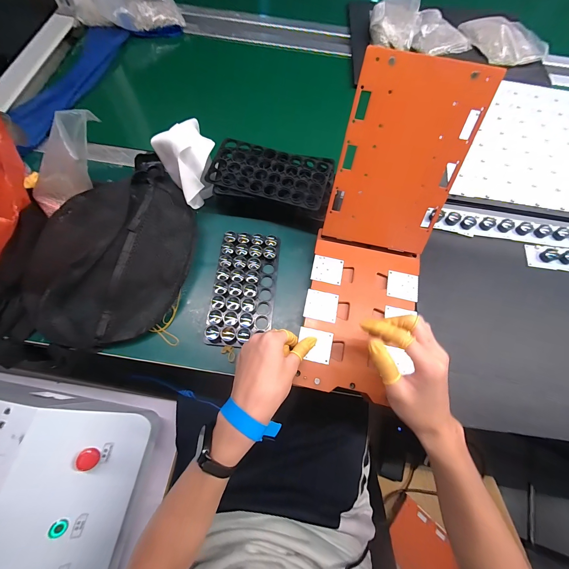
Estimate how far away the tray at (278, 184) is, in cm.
44.1
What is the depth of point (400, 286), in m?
0.41
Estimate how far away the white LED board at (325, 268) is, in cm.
41.5
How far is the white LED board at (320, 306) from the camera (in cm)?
39.2
